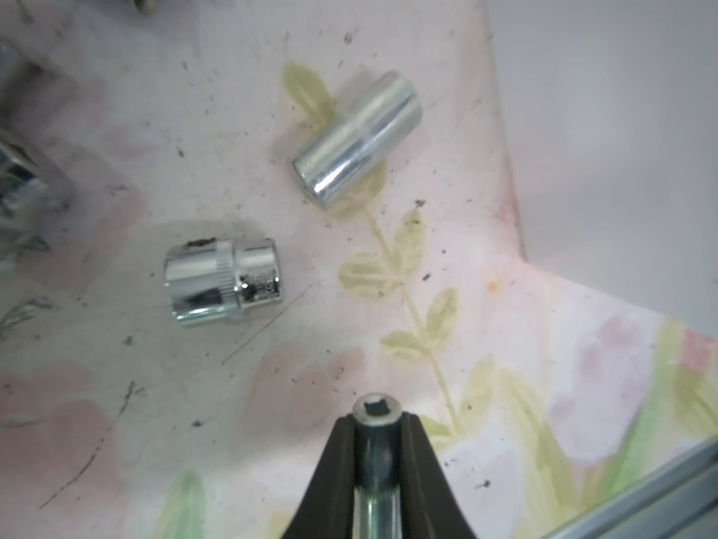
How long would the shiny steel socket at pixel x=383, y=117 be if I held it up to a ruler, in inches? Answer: 2.0 inches.
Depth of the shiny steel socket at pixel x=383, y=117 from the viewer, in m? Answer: 0.103 meters.
